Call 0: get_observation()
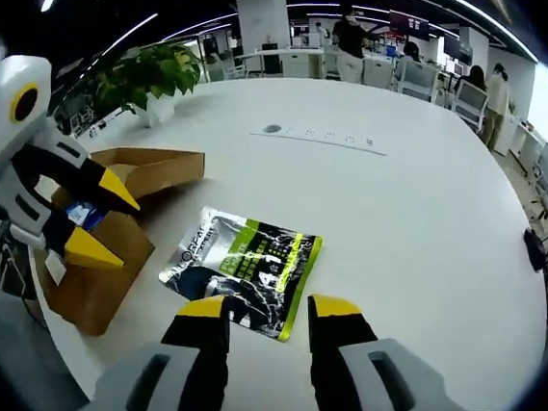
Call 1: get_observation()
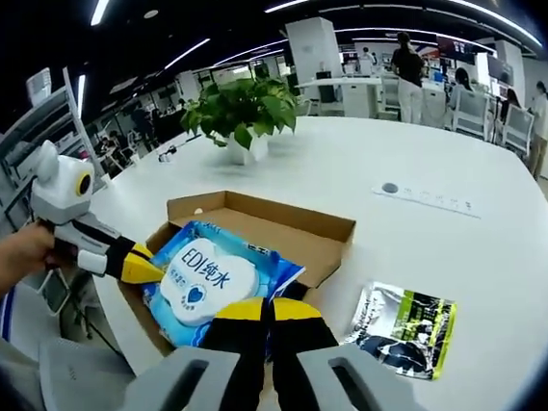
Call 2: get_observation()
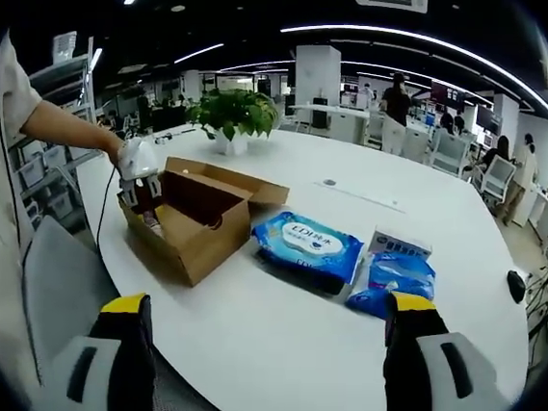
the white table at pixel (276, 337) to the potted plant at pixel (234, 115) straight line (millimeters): 730
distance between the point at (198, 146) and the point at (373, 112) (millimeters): 2663
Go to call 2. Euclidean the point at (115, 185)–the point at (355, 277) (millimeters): 856
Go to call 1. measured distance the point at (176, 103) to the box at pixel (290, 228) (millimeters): 6659
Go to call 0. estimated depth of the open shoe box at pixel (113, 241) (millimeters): 171
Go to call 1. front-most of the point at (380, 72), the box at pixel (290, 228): box at pixel (290, 228)
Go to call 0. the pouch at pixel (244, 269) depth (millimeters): 210
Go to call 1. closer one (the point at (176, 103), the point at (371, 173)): point at (371, 173)
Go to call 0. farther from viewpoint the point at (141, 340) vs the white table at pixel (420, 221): white table at pixel (420, 221)
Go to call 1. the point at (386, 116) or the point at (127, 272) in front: point at (127, 272)
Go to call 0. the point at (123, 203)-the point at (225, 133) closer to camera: point at (123, 203)
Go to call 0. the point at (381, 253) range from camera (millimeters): 208
